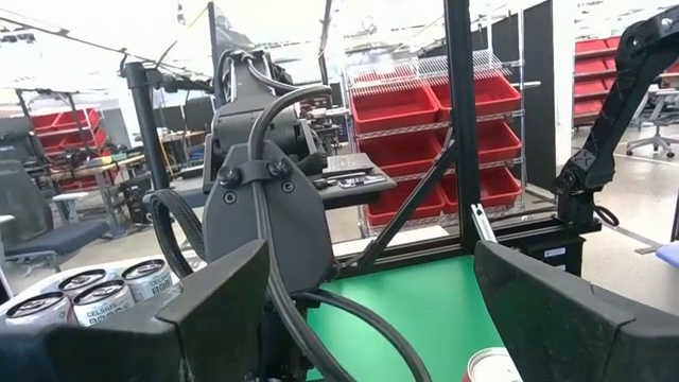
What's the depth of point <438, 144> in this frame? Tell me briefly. Looking through the camera, point <438, 144> is about 2.50 m away.
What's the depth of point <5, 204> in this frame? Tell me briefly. Looking through the camera, point <5, 204> is about 2.51 m away.
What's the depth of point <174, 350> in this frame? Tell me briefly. Looking through the camera, point <174, 350> is about 0.06 m away.
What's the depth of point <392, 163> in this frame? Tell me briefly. Looking through the camera, point <392, 163> is about 2.58 m away.
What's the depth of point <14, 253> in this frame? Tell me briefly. Looking through the camera, point <14, 253> is about 2.40 m away.
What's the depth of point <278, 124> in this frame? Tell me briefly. Looking through the camera, point <278, 124> is about 0.24 m away.
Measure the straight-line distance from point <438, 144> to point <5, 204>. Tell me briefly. Point <5, 204> lies at a distance from point <438, 144> of about 3.21 m.
